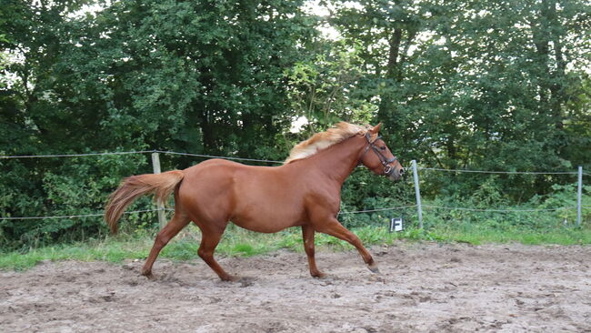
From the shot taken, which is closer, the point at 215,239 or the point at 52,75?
the point at 215,239

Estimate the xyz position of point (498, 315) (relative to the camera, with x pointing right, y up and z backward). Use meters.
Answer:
(1.70, -1.24, -4.46)

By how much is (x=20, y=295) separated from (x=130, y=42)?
266 inches

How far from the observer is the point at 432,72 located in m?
14.3

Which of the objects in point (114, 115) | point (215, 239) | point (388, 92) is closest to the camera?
point (215, 239)

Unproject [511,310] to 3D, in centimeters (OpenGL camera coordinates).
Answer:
(187, -125, -462)

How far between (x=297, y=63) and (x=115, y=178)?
437cm

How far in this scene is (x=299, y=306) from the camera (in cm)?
477

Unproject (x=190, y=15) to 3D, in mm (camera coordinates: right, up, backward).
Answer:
(-2049, 2954, -10422)

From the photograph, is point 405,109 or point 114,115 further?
point 405,109

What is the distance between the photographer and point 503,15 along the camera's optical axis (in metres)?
13.2

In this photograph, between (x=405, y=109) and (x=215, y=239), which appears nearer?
(x=215, y=239)

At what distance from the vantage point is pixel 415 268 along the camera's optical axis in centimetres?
672

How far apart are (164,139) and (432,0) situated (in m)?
8.06

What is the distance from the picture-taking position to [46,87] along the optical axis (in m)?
11.6

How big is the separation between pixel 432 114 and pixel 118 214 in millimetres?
9317

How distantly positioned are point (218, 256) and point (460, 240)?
384cm

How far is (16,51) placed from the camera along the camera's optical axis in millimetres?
11734

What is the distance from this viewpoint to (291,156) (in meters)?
6.40

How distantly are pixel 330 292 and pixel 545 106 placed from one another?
10879 mm

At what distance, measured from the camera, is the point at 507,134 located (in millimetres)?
13828

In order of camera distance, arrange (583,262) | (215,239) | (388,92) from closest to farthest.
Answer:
(215,239)
(583,262)
(388,92)

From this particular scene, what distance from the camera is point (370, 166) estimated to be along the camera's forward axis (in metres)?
6.52
